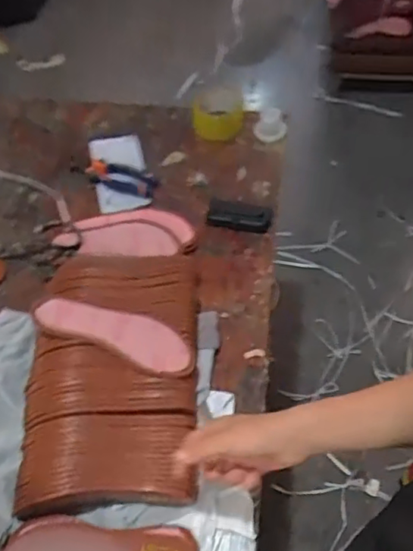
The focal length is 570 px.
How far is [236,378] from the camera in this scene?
2.718 ft

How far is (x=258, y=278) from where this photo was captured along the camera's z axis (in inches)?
37.75

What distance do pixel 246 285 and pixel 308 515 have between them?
2.618 ft

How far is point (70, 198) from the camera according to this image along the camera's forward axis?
110.6 cm

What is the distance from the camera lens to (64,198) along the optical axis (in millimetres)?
1110

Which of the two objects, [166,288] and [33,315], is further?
[166,288]

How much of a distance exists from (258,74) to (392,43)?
599 mm

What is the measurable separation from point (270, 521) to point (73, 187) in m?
0.937

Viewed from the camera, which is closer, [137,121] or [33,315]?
[33,315]

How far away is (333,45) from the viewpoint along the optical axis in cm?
256.3

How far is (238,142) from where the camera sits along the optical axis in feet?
3.809

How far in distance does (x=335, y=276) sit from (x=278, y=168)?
0.892 m

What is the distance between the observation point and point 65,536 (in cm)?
62.8

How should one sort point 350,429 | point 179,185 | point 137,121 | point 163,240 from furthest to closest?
point 137,121
point 179,185
point 163,240
point 350,429

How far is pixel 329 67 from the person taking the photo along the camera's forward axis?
2.633m

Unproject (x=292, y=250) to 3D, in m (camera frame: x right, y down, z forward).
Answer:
(0.304, -0.075, 2.109)

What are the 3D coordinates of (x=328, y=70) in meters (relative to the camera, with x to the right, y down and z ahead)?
(0.508, -0.816, 2.651)

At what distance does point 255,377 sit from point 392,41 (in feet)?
6.898

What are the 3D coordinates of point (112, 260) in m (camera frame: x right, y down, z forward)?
(-0.142, -0.016, 0.886)

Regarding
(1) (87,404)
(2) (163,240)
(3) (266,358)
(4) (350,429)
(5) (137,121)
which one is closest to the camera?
(4) (350,429)

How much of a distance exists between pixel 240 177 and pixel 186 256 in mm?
259

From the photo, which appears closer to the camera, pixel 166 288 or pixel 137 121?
pixel 166 288

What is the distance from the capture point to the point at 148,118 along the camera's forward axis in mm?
1232
